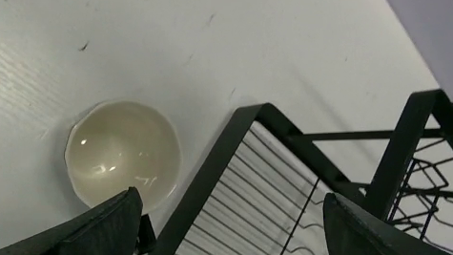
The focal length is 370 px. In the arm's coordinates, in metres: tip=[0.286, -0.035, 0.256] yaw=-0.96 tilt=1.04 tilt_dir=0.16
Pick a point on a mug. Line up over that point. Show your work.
Mug: pixel (123, 155)
Going straight down, the gripper lands at: (112, 178)
Offset right in the picture ≈ 0.005 m
Offset up in the picture ≈ 0.018 m
Picture right, in the arm's axes = (cos(yaw), sin(yaw)) = (cos(-0.96), sin(-0.96)) = (0.574, -0.819)
Picture up, in the arm's axes = (-sin(yaw), cos(yaw)) = (0.819, 0.574)
Move = offset right * picture right + offset up * picture up = 0.005 * (0.574, -0.819) + 0.018 * (0.819, 0.574) = (0.018, 0.006) m
New position = tip + move = (0.286, -0.035) + (0.018, 0.006) = (0.304, -0.029) m
Length of the move = sqrt(0.018^2 + 0.006^2) = 0.019 m
Lined up to begin with (within 0.02 m)? 0.019 < 0.02, so yes
